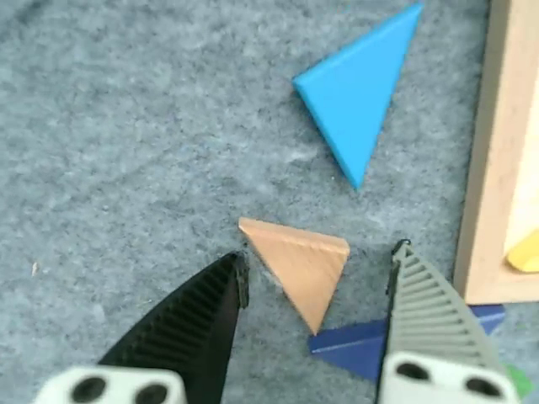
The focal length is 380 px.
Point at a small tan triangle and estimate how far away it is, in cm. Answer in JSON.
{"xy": [299, 263], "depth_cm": 11.6}
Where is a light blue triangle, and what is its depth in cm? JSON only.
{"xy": [358, 93], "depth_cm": 9.5}
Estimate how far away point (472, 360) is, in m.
0.07
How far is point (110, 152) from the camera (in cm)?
11.1
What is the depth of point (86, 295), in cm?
13.1
